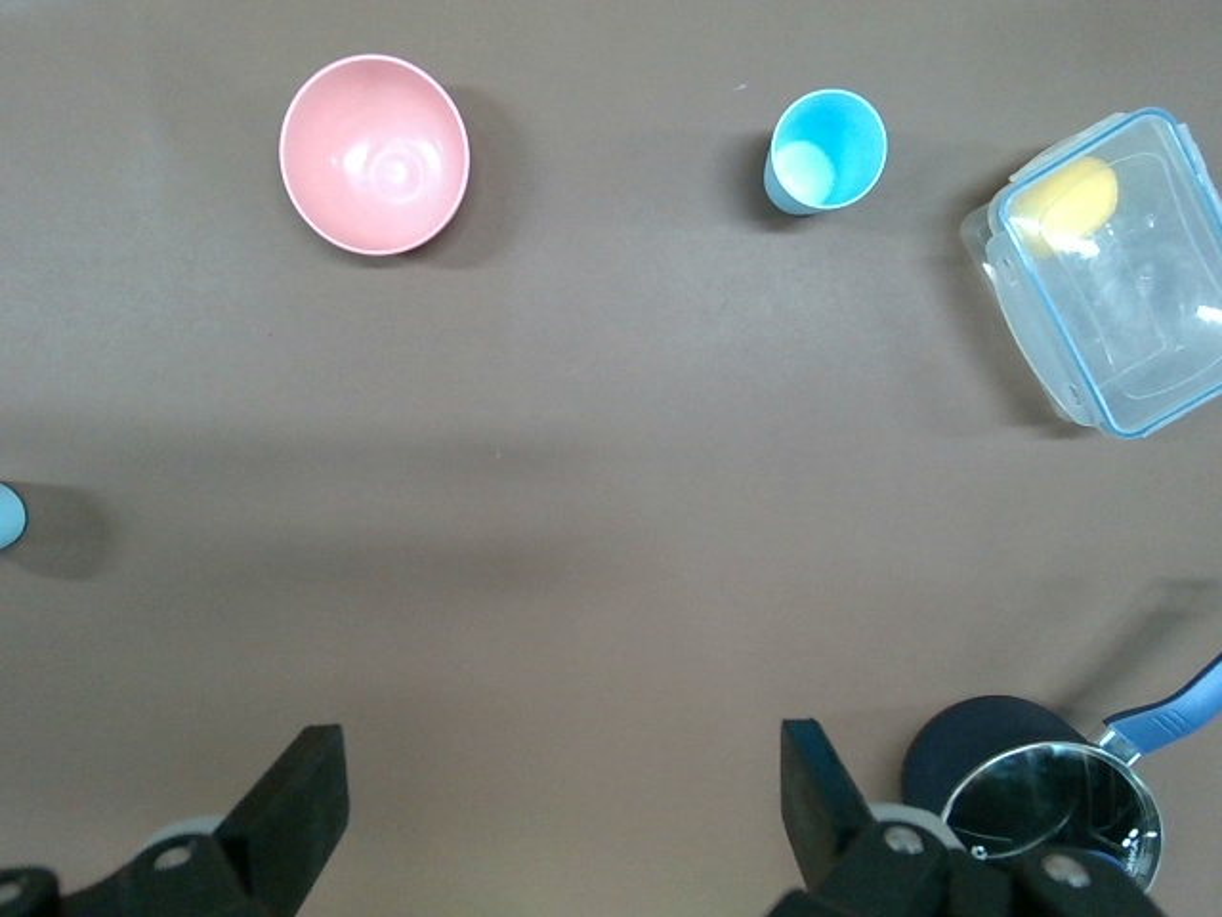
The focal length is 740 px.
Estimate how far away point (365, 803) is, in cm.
65.2
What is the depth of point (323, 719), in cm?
64.0
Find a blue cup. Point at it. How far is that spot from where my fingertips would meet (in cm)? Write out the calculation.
Where the fingertips would meet: pixel (566, 730), depth: about 16.4 cm
Blue cup: pixel (829, 138), depth: about 53.8 cm
Ahead = object depth - fingertip depth = 53.8 - 16.4 = 37.4 cm
Right of the fingertips: about 16.8 cm
Down from the fingertips: about -29.6 cm
Distance = sqrt(ahead^2 + right^2 + down^2) = sqrt(37.4^2 + 16.8^2 + (-29.6)^2) = 50.6 cm
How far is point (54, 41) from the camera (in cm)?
55.7
